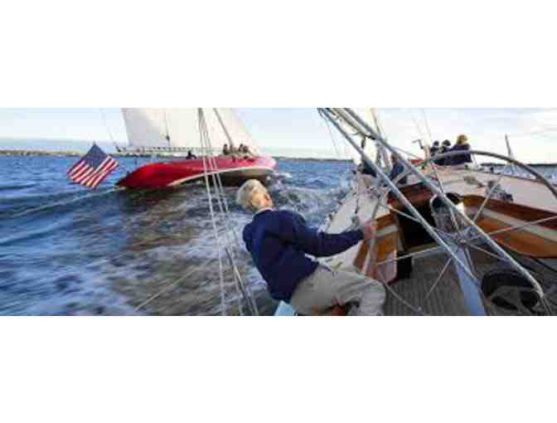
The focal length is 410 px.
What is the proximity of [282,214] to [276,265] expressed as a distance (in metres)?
0.18

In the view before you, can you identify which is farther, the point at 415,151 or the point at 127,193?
the point at 127,193

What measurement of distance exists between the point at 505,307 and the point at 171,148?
6456 millimetres

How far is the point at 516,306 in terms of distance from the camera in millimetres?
1504

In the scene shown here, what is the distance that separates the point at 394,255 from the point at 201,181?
7.61 meters

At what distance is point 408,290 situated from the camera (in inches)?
85.7

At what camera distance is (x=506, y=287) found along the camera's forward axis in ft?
4.81

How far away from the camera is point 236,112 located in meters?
3.15

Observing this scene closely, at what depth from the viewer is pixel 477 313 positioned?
1638 mm

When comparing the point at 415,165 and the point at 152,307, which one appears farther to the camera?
the point at 152,307

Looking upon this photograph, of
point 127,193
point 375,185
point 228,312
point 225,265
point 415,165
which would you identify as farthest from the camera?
point 127,193

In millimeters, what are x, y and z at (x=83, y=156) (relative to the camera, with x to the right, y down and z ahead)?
(-1889, -534, 3998)

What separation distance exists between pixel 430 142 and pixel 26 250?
14.3 ft

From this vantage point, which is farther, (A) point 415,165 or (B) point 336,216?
(B) point 336,216

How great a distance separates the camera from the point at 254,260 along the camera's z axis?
1.34 meters

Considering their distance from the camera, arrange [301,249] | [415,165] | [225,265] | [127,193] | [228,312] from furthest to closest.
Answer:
[127,193] > [225,265] > [228,312] > [415,165] > [301,249]

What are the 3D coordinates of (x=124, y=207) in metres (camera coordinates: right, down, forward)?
(-2.77, -0.07, 7.43)

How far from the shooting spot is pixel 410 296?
6.96 ft

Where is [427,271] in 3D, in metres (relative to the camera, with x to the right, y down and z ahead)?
(0.85, 0.34, 2.35)

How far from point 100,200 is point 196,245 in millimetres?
4086

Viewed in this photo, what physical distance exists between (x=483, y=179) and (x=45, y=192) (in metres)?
8.07

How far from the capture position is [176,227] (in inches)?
223

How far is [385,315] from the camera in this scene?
6.29 feet
